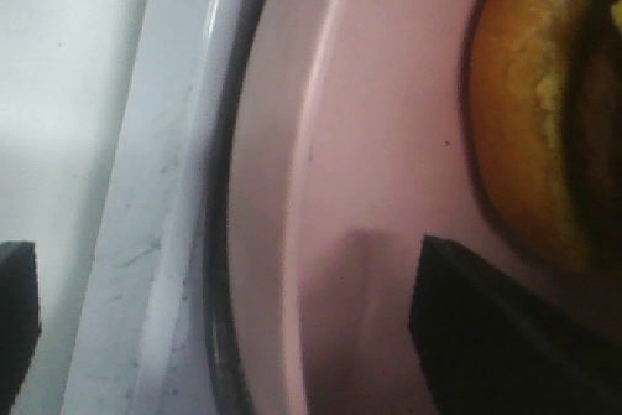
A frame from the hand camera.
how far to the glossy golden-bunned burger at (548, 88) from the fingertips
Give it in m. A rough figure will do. 0.09 m
